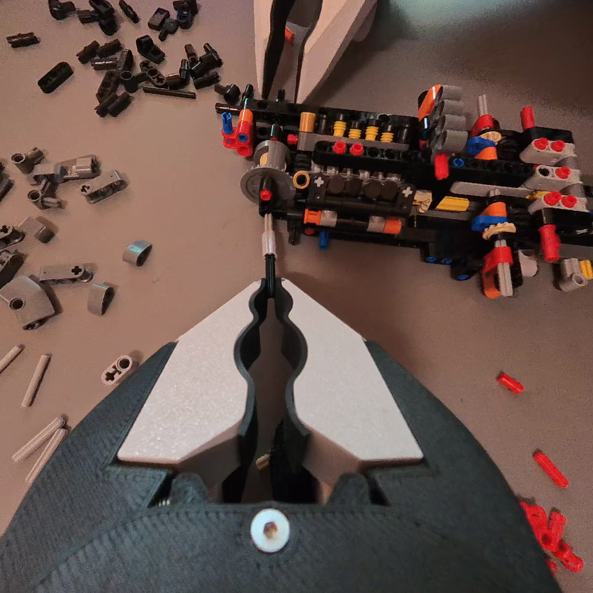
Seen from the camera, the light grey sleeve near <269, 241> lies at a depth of 15.3 cm.
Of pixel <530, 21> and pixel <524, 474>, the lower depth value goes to pixel <524, 474>.
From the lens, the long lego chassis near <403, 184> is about 15.2 cm away.
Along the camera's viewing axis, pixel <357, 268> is 17.2 cm out.
